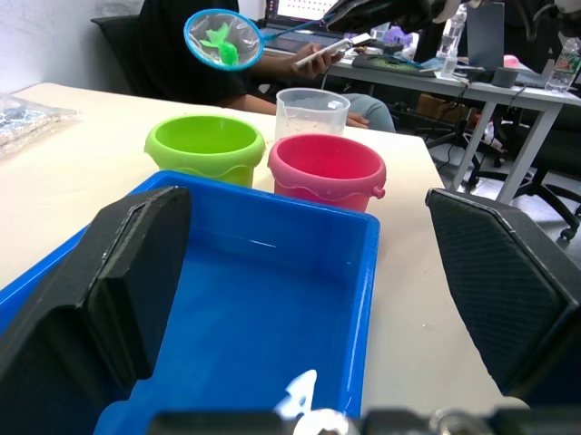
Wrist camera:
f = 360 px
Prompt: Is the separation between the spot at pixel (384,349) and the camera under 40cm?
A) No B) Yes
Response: B)

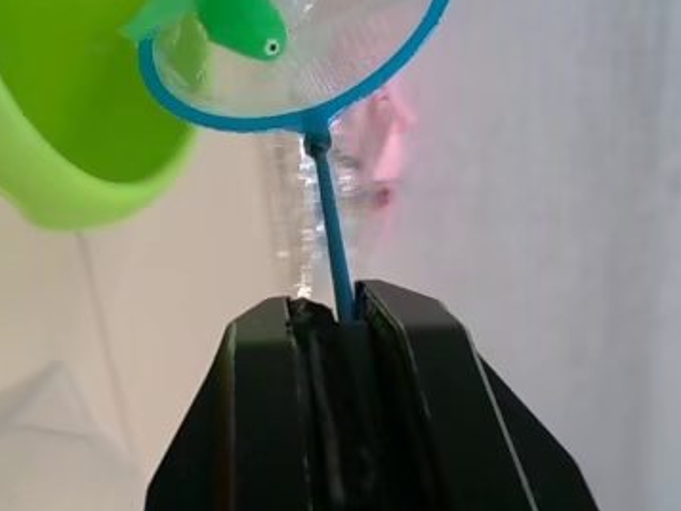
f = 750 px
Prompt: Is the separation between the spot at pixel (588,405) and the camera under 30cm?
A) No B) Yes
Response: A)

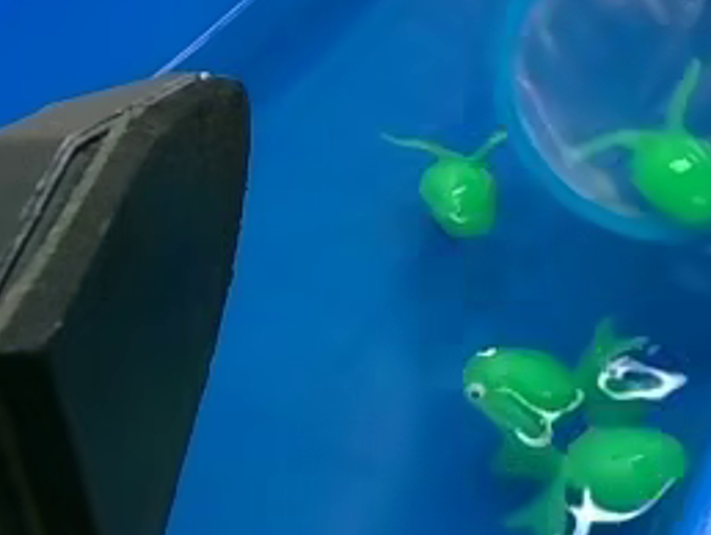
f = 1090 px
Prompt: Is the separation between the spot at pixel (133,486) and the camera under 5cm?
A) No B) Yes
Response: A)

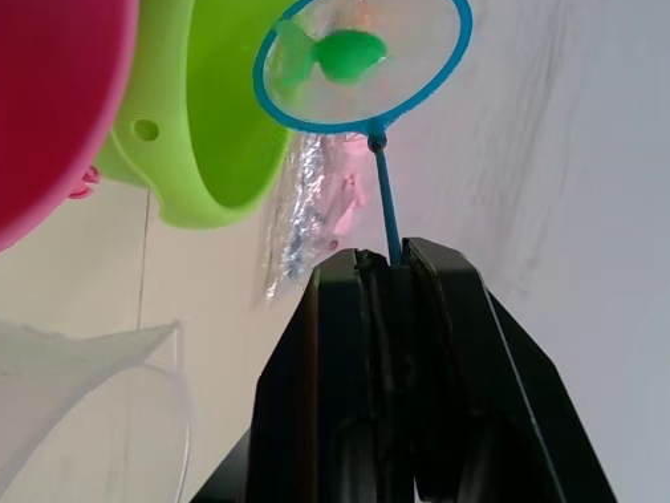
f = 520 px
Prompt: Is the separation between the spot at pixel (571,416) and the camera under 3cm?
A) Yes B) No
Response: B)

